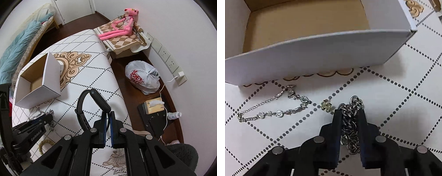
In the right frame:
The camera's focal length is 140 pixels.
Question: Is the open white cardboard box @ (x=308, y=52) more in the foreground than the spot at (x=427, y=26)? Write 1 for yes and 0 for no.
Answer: 1

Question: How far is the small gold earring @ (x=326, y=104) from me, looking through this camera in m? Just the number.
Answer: 0.136

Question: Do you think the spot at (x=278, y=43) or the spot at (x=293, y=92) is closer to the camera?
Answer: spot at (x=278, y=43)

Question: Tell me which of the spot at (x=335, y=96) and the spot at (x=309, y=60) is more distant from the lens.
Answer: spot at (x=335, y=96)

